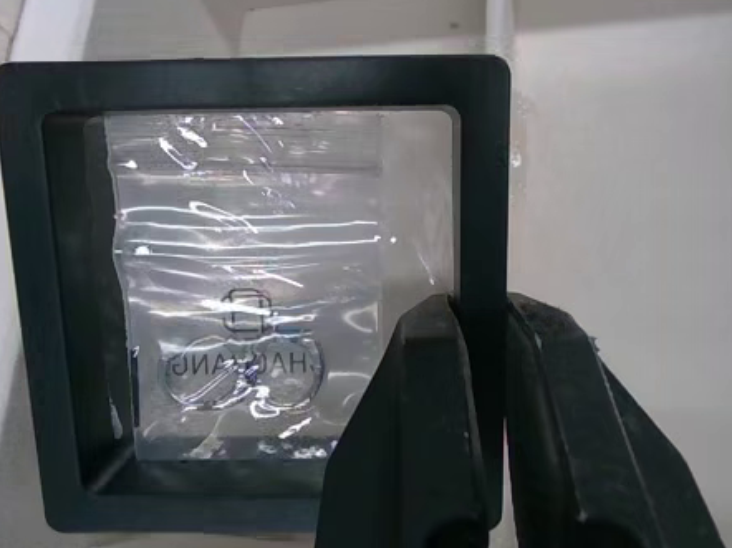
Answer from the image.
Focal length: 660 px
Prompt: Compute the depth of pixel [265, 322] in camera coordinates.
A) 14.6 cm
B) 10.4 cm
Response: B)

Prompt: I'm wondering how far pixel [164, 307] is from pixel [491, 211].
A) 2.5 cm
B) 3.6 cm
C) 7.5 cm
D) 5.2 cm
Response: D)

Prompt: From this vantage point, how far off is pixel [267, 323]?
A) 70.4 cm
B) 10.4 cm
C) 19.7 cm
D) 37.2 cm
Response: B)

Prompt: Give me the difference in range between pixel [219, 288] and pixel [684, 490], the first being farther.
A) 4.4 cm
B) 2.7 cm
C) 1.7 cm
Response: A)

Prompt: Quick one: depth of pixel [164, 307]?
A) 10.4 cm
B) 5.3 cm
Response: A)

